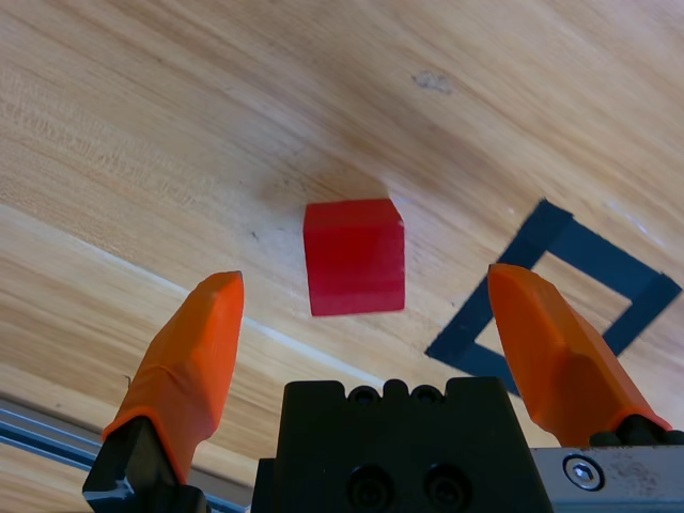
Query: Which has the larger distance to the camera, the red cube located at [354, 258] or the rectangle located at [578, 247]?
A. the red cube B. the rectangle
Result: B. the rectangle
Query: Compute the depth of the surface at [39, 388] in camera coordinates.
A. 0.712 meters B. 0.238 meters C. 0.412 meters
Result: B. 0.238 meters
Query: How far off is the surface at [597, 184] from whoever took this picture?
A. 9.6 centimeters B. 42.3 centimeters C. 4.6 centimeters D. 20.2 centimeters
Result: D. 20.2 centimeters
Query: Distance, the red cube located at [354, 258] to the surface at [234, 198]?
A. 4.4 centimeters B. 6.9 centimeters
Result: B. 6.9 centimeters
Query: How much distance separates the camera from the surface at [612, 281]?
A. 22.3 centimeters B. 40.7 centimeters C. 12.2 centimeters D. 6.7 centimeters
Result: A. 22.3 centimeters
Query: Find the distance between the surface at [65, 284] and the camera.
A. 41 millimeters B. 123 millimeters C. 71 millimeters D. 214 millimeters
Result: D. 214 millimeters
